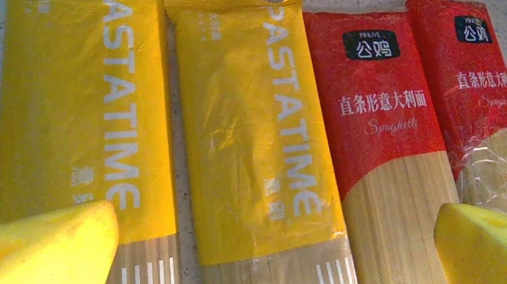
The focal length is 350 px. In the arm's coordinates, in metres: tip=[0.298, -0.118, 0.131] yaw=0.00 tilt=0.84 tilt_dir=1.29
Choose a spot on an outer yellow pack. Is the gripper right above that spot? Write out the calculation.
Outer yellow pack: at (84, 133)
Where the gripper would land: (219, 214)
Offset right in the image ~ -0.070 m
Offset up in the image ~ 0.037 m
Image right, in the arm's axes = (cos(yaw), sin(yaw)) = (cos(0.00), sin(0.00)) = (1.000, 0.000)
Image up, in the arm's axes = (-sin(yaw), cos(yaw)) = (0.000, 1.000)
Move = offset right * image right + offset up * image up = -0.070 * (1.000, 0.000) + 0.037 * (0.000, 1.000) = (-0.070, 0.037) m
New position = tip + move = (0.298, -0.118) + (-0.070, 0.037) = (0.228, -0.081) m
Distance to move = sqrt((-0.070)**2 + 0.037**2) = 0.079 m
Lined up (within 0.02 m)? 0.079 >= 0.02, so no
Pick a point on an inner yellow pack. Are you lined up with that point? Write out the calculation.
Inner yellow pack: at (265, 194)
Where the gripper would land: (219, 214)
Offset right in the image ~ 0.023 m
Offset up in the image ~ 0.011 m
Image right, in the arm's axes = (cos(yaw), sin(yaw)) = (cos(0.00), sin(0.00)) = (1.000, 0.000)
Image up, in the arm's axes = (-sin(yaw), cos(yaw)) = (0.000, 1.000)
Move = offset right * image right + offset up * image up = 0.023 * (1.000, 0.000) + 0.011 * (0.000, 1.000) = (0.023, 0.011) m
New position = tip + move = (0.298, -0.118) + (0.023, 0.011) = (0.321, -0.107) m
Distance to move = sqrt(0.023**2 + 0.011**2) = 0.025 m
Lined up (within 0.02 m)? 0.025 >= 0.02, so no
